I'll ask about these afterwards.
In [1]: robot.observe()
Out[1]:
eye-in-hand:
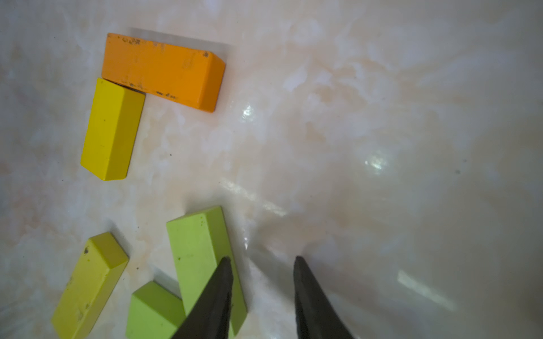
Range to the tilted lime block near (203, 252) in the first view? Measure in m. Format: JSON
{"estimate_m": 0.097}
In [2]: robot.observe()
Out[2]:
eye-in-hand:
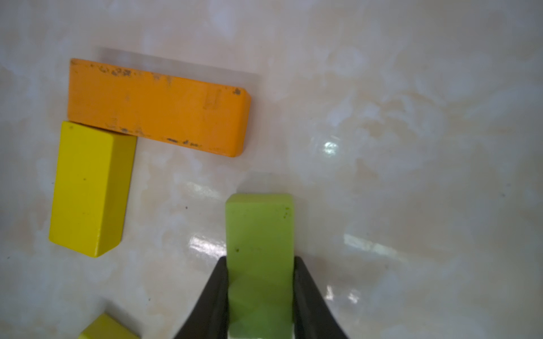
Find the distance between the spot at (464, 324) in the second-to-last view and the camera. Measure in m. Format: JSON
{"estimate_m": 0.075}
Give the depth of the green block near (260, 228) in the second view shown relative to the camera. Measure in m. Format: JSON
{"estimate_m": 0.080}
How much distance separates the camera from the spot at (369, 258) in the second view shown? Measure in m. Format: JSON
{"estimate_m": 0.093}
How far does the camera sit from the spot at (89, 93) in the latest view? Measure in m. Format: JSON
{"estimate_m": 0.090}
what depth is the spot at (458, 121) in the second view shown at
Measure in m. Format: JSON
{"estimate_m": 0.084}
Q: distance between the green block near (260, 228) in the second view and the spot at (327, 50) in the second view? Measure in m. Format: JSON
{"estimate_m": 0.082}
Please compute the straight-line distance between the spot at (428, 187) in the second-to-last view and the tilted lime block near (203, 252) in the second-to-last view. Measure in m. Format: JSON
{"estimate_m": 0.106}
